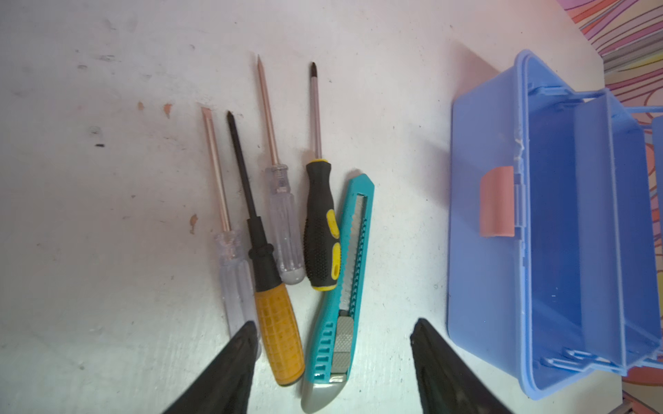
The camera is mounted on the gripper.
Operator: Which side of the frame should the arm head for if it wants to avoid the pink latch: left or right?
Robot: left
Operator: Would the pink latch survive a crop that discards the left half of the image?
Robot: yes
